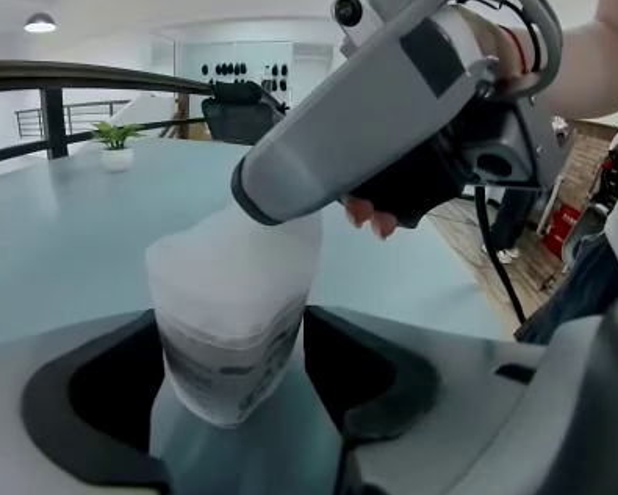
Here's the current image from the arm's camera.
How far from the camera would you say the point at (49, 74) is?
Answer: 25.2 cm
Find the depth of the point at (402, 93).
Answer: 5.3 cm
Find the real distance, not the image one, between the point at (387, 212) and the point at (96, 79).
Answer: 87.5 cm
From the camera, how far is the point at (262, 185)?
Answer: 6.5 cm
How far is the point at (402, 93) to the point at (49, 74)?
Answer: 78.6 cm
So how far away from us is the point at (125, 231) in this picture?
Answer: 18.8 cm
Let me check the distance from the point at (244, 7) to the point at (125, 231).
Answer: 361.8 cm
